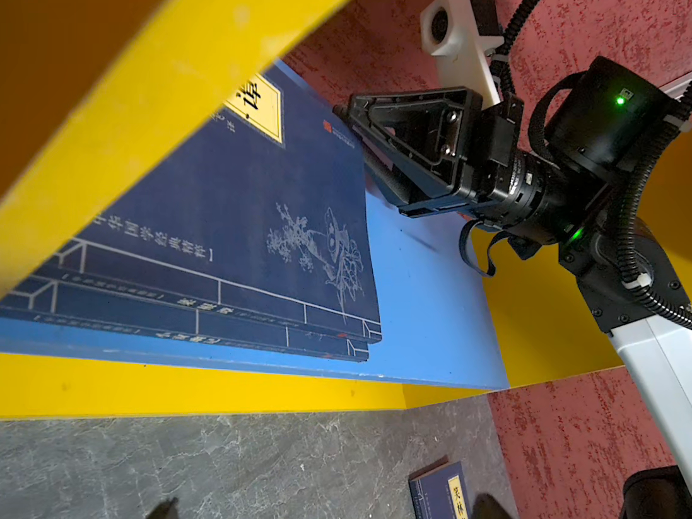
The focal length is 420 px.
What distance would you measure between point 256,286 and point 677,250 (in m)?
0.435

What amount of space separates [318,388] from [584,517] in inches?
26.50

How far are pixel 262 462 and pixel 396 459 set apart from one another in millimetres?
224

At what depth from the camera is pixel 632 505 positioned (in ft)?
1.322

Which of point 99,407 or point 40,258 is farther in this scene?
point 99,407

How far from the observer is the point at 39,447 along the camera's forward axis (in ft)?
0.742

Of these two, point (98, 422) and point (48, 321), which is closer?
point (48, 321)

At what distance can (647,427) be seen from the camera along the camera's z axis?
764 millimetres

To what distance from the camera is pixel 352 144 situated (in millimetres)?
284

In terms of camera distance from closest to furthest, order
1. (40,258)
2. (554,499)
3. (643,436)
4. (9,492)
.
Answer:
1. (40,258)
2. (9,492)
3. (643,436)
4. (554,499)

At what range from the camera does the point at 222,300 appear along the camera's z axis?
0.159m

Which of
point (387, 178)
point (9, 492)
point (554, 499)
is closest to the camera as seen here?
point (9, 492)

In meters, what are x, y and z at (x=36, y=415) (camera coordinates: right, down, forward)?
(-0.171, 0.081, 0.223)

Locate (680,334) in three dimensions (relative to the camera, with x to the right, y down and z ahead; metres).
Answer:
(0.237, 0.050, 0.313)

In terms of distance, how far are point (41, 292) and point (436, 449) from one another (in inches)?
23.20

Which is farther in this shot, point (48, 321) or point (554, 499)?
point (554, 499)

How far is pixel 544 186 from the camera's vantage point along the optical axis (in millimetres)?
323

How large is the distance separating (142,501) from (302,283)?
18.3cm

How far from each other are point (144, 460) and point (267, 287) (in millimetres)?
175

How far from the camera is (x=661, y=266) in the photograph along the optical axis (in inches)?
12.24

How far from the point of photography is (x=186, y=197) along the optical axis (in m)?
0.159

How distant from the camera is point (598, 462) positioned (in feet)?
2.601

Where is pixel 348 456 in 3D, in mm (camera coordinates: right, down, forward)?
(1, 195, 442)
